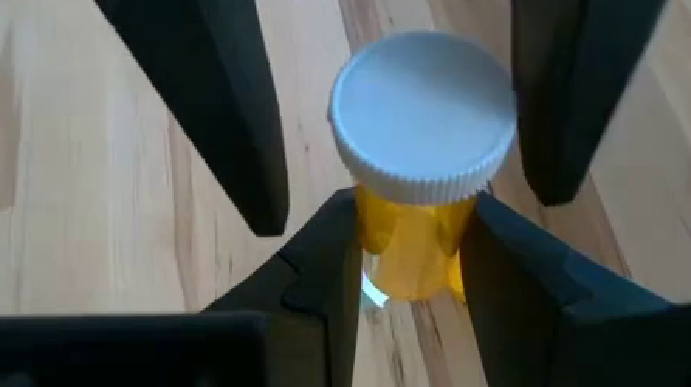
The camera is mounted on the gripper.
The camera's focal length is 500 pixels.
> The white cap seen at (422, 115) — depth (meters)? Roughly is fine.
0.07
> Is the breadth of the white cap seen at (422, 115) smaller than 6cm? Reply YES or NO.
YES
